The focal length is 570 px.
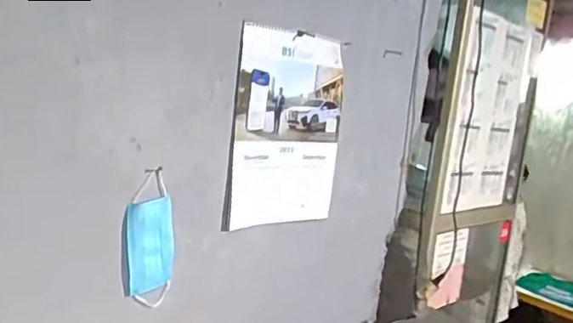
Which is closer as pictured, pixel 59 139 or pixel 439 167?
pixel 59 139

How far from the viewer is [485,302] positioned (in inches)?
88.39

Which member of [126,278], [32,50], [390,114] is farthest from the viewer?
[390,114]

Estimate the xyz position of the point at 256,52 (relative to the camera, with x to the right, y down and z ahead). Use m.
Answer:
(-0.062, -0.223, 1.164)

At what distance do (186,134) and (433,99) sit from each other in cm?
81.9

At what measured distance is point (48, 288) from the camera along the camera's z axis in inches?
36.44

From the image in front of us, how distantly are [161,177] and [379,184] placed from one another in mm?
747

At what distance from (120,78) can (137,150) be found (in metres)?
0.132

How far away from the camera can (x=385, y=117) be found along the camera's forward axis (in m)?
1.580

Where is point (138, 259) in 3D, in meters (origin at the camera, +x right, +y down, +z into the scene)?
(-0.270, 0.179, 1.037)

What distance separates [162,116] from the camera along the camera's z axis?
40.65 inches

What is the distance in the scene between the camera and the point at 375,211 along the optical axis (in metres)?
1.607

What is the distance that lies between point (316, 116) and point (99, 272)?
1.889 ft

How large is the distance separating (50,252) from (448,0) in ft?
3.956

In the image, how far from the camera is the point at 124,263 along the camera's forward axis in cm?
102.6

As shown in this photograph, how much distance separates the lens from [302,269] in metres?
1.556

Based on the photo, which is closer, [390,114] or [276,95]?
[276,95]

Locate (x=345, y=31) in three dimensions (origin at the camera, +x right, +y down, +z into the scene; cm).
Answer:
(14.6, -32.2, 140.4)

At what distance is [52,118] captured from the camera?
89.6 cm

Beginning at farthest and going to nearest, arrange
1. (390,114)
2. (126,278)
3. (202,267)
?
(390,114) → (202,267) → (126,278)

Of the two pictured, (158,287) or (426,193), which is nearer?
(158,287)

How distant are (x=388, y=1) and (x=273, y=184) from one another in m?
0.579

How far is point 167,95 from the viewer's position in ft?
3.381
